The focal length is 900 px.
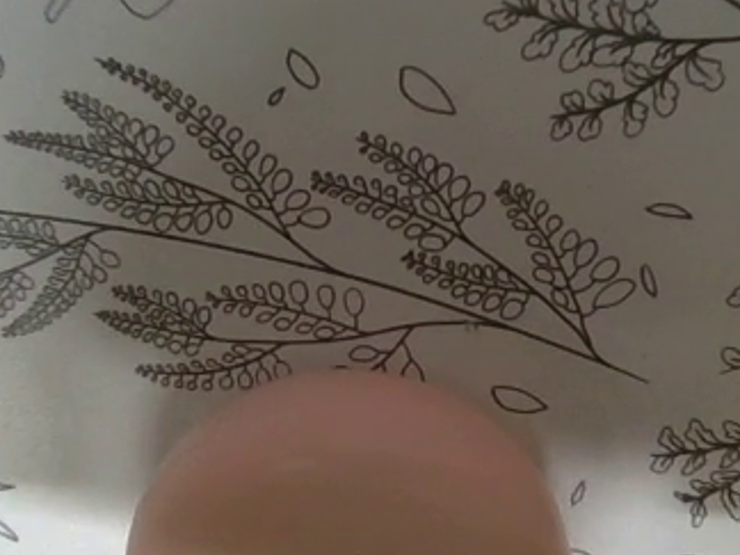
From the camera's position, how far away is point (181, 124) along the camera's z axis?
97mm

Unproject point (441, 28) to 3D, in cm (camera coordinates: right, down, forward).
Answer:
(0.7, -2.6, 9.2)

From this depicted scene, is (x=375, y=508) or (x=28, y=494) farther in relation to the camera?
(x=28, y=494)

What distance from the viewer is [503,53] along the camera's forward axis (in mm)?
93

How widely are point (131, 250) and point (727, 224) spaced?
2.60 inches

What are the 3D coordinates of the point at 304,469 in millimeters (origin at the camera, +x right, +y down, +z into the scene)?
(-7, 19, 90)

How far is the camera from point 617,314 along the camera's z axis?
100 mm

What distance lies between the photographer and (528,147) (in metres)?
0.095

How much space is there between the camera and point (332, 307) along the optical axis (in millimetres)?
102

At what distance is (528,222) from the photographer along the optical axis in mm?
98

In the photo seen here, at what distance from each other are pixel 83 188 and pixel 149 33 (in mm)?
19

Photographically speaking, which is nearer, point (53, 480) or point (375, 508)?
point (375, 508)

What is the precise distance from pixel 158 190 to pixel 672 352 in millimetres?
61

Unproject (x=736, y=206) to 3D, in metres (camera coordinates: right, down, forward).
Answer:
(0.040, -0.008, 0.096)

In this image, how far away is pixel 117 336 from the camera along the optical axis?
0.105 m

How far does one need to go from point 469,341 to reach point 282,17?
0.135ft

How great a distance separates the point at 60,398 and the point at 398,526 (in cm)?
4.5

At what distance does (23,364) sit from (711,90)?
0.084 metres

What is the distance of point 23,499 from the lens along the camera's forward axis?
112 mm

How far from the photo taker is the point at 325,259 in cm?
10.0
